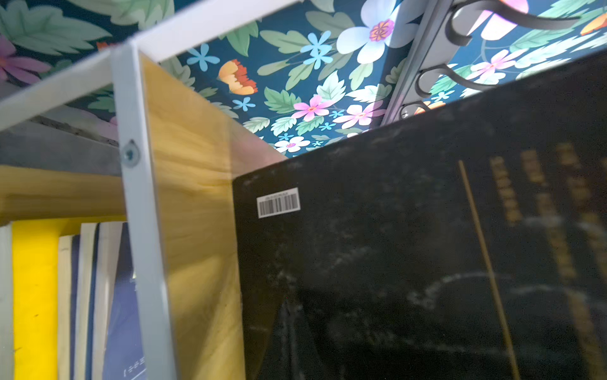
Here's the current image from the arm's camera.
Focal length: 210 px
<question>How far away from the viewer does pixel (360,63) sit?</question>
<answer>Roughly 27.2 cm.</answer>
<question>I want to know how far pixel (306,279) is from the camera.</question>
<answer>Roughly 9.0 cm.</answer>
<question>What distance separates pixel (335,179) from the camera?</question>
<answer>Roughly 8.7 cm.</answer>
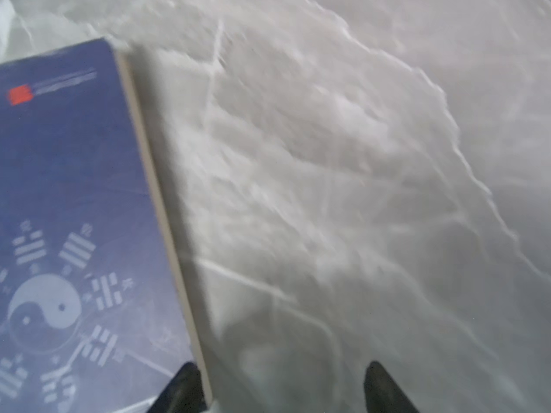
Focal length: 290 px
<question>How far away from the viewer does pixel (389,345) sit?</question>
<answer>Roughly 10.7 cm.</answer>
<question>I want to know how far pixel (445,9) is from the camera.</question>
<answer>Roughly 13.3 cm.</answer>
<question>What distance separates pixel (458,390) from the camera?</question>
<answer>Roughly 10.4 cm.</answer>
